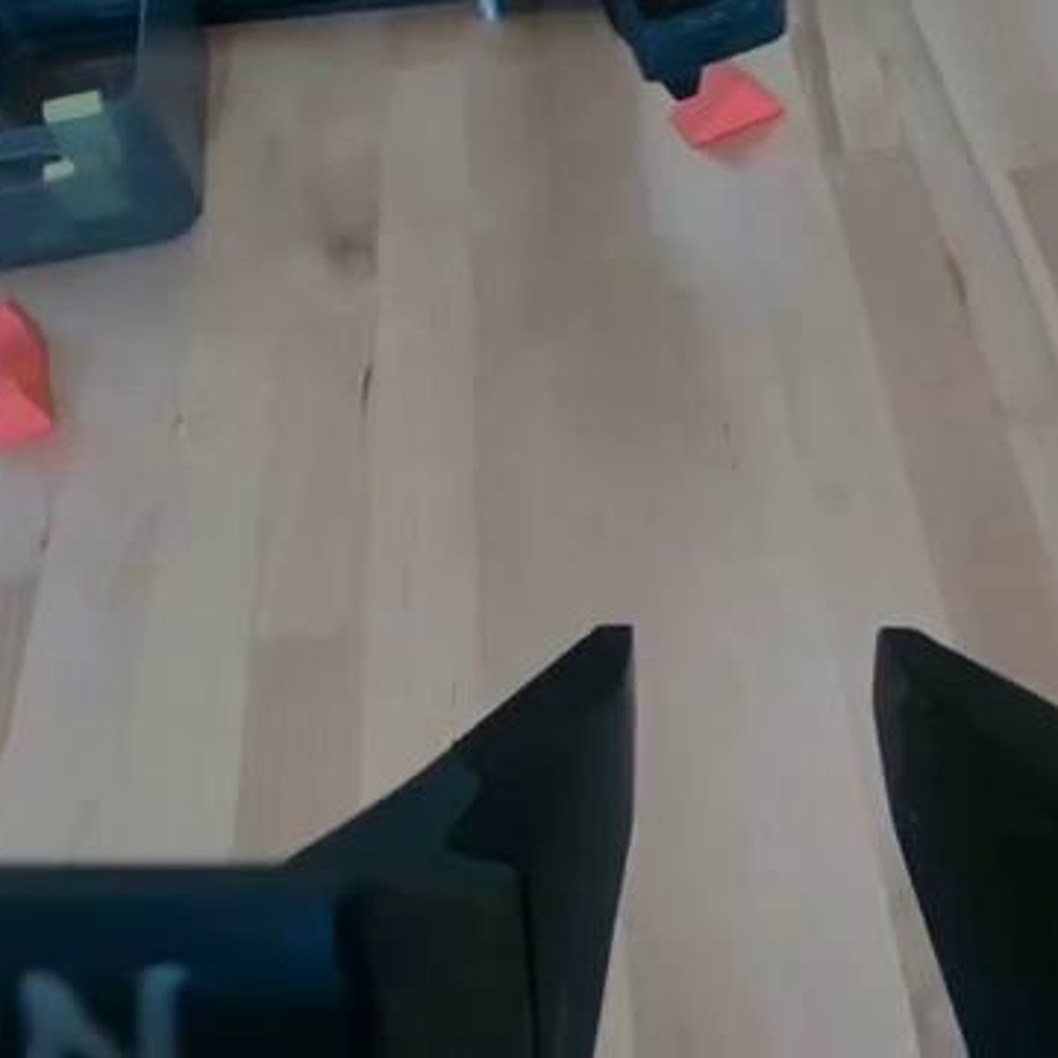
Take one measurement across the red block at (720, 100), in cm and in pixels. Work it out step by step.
Actual size: about 5.6 cm
Edge pixels: (671, 120), (761, 85)
Apparent size = sqrt((761 - 671)^2 + (120 - 85)^2) = 97 px
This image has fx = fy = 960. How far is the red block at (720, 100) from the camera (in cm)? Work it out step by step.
Depth = focal length * actual size / apparent size = 960 * 5.6 / 97 = 55.4 cm
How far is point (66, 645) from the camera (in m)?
0.388
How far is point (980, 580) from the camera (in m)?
0.392
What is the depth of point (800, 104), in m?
0.528
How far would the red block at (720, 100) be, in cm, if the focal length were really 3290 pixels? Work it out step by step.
Depth = focal length * actual size / apparent size = 3290 * 5.6 / 97 = 189.9 cm
